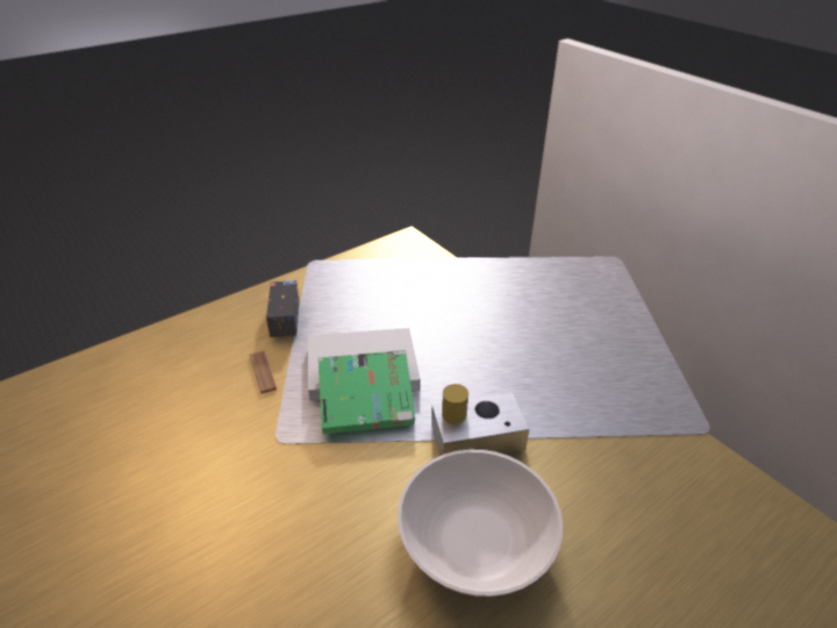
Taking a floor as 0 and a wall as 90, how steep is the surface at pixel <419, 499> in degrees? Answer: 53 degrees
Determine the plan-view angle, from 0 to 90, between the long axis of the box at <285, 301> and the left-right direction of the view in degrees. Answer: 84 degrees
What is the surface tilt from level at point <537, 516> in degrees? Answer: 49 degrees
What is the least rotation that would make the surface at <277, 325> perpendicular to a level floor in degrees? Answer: 0 degrees
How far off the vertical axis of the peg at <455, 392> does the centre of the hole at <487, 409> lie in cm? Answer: 3.5 cm
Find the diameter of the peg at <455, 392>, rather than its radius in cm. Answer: 2.6 cm
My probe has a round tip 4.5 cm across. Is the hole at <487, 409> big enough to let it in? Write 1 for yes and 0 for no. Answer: 0
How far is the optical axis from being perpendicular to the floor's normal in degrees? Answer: 38 degrees
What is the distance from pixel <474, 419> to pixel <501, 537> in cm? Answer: 12.0 cm
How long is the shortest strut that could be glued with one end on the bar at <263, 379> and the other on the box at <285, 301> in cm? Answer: 2.8 cm
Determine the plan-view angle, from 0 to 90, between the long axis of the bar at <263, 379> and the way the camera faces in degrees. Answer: 23 degrees
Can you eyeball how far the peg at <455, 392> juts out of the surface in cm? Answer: 3.2 cm
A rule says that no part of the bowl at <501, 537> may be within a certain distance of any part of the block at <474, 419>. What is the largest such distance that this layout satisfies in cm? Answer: 1.8 cm
